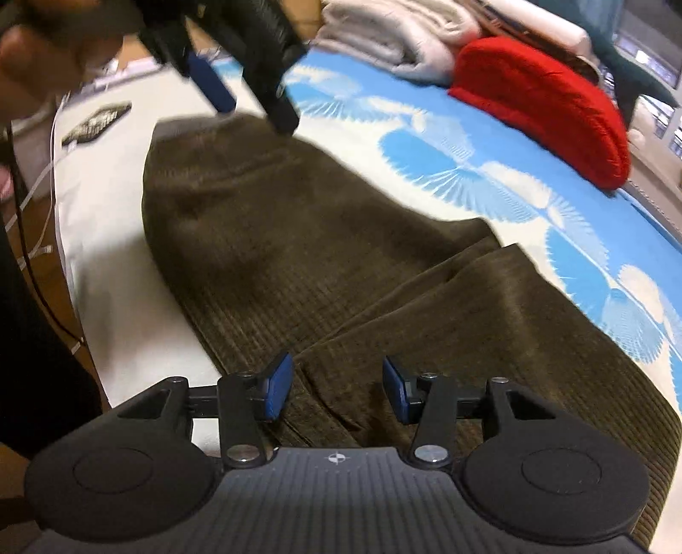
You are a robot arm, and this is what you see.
Is the spot at (175, 305) nearer to the point the photo was taken from than the spot at (588, 290)? Reply YES or NO.
Answer: YES
Could you estimate how far the spot at (537, 258) is from the camera (millimetres)? No need to be exact.
Answer: 344
What's the distance from my viewpoint to the spot at (238, 202) (millimetres)? No need to be exact.
Answer: 265
what's the real distance the spot at (238, 43) to the spot at (588, 290)
(Unit: millimetres) No need to be exact.
Answer: 448
Estimate the distance from the camera to the spot at (238, 43). (Unit: millimetres) No need to be exact.
Answer: 112
Can you tell how far the spot at (512, 122) is from the camera (millimetres)? No need to be exact.
Answer: 703
Work out how far the spot at (540, 136) is from the camera's viewpoint. (Unit: millimetres) No need to be exact.
Answer: 672
